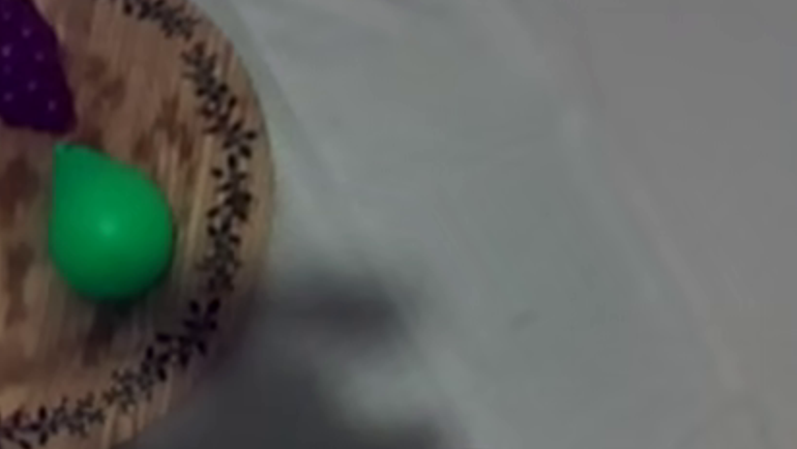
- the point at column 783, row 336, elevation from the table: 4.9 centimeters
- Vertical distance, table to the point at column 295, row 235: 0.0 centimeters
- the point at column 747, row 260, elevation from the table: 4.9 centimeters
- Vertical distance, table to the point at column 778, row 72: 13.1 centimeters
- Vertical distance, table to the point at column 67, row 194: 4.5 centimeters
